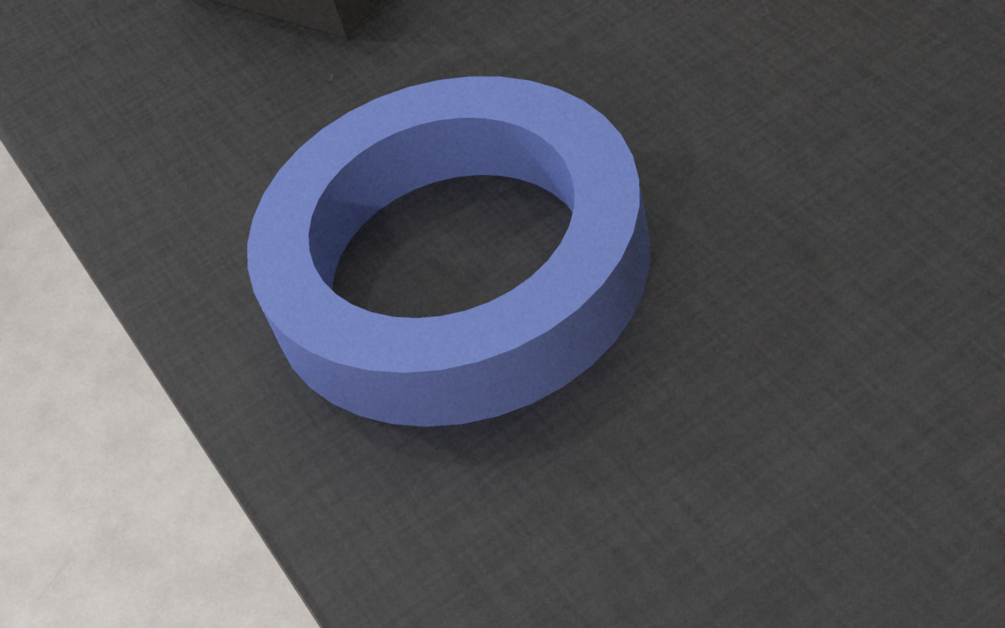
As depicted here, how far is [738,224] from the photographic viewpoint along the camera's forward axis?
0.423m

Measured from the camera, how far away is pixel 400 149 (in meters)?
0.445

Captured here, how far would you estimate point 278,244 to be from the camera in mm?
419

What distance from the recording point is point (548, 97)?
1.432ft

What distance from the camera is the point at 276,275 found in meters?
0.412

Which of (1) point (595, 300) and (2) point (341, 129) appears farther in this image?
(2) point (341, 129)

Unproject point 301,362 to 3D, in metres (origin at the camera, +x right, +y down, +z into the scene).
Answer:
(-0.055, 0.013, 0.404)

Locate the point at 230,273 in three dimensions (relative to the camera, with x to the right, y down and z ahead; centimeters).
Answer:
(-8.2, -1.2, 45.0)

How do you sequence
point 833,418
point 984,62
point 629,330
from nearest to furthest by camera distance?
1. point 833,418
2. point 629,330
3. point 984,62

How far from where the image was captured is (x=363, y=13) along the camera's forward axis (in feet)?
1.688

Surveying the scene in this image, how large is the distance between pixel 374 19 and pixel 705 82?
123mm

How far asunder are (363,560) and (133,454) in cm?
121.3

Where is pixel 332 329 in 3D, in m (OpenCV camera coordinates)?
(-0.045, 0.004, 0.395)

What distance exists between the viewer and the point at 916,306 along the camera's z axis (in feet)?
1.287

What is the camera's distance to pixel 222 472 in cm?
40.4

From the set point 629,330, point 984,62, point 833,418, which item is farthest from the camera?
point 984,62

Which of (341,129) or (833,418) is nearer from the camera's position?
(833,418)

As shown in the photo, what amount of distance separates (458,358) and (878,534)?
0.367 feet

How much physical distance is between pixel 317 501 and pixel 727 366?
0.113 m

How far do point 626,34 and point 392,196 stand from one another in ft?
0.319

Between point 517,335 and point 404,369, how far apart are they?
30mm

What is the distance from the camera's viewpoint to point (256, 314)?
0.437m
